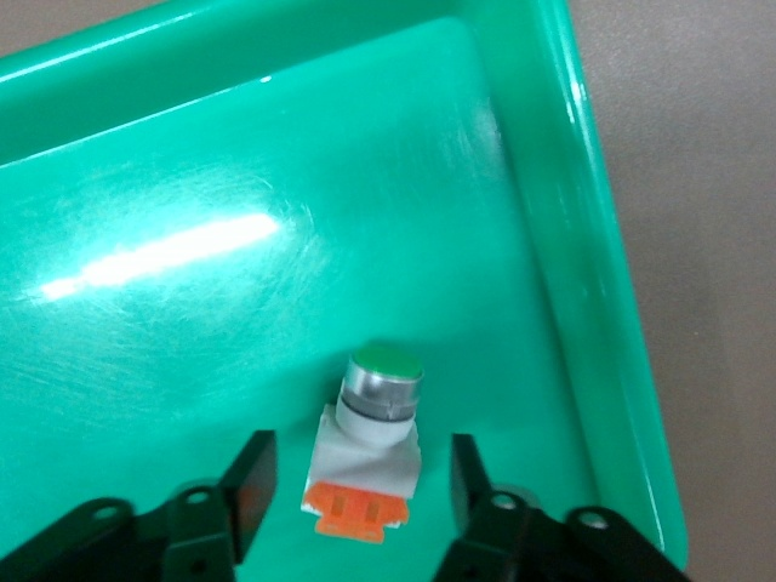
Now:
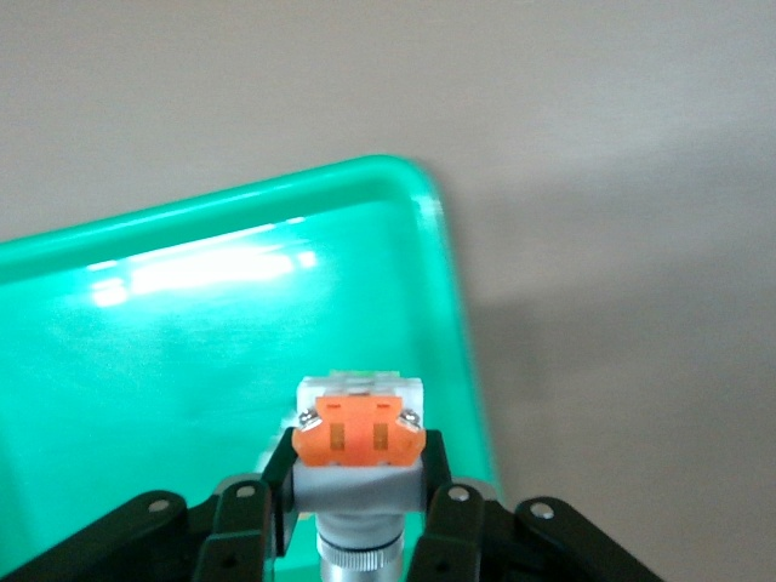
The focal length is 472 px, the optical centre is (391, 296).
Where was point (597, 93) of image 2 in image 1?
out of view
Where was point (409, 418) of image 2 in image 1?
moved
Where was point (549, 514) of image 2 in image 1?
on the gripper
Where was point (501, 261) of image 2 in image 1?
[647, 105]
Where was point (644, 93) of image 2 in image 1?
out of view
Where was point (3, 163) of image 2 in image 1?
out of view
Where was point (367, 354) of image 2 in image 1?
[450, 276]
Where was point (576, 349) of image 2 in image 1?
[760, 235]
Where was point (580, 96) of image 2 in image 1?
out of view
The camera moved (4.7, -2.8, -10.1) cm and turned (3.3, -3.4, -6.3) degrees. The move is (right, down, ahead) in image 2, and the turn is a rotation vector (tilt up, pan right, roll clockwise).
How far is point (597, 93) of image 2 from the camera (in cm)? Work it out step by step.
In image 1: out of view, so can't triangulate
Depth by eye ≈ 25.3 cm
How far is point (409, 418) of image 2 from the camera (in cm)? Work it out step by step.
In image 1: it moved, so can't triangulate
Depth by eye ≈ 12.9 cm
